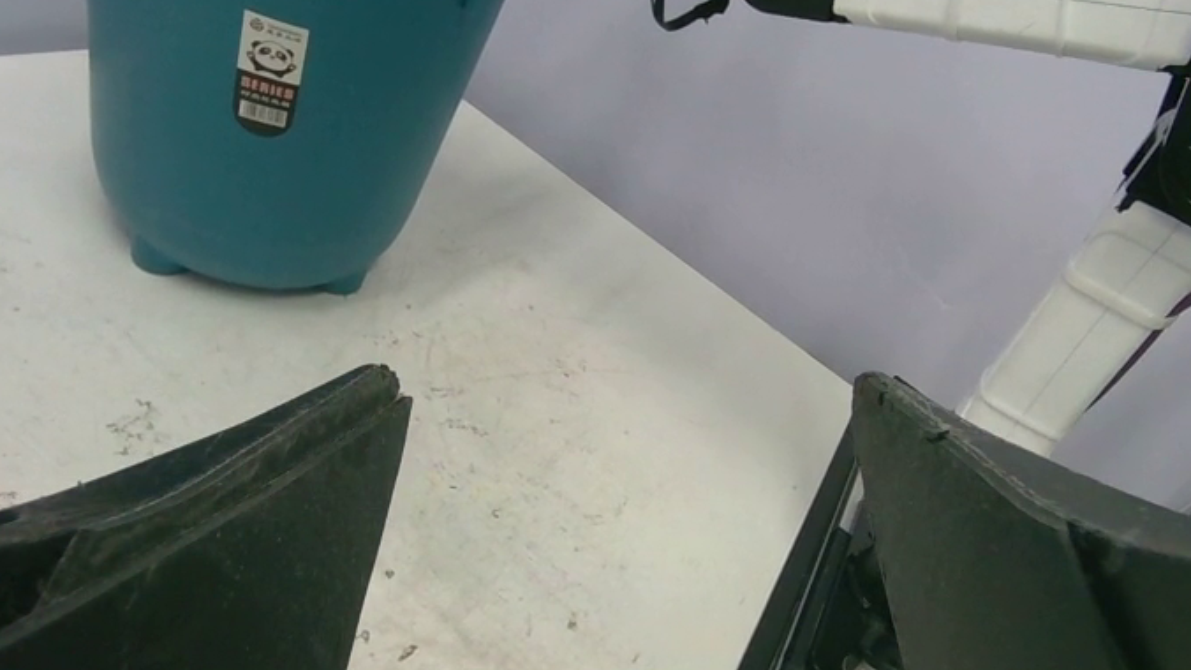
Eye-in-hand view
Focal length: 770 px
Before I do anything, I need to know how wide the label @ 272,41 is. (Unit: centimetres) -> 3.2
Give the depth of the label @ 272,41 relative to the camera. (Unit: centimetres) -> 38.0
